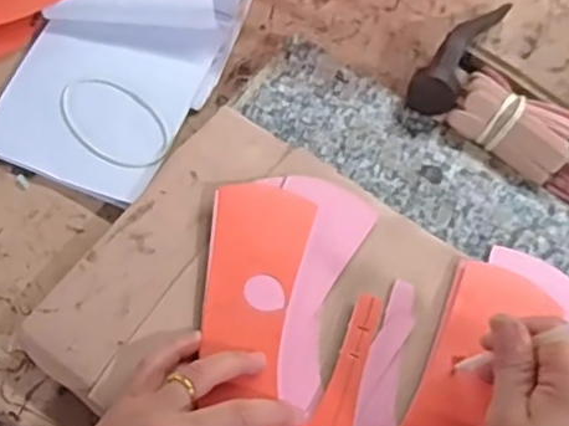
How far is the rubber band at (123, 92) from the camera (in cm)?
52.5
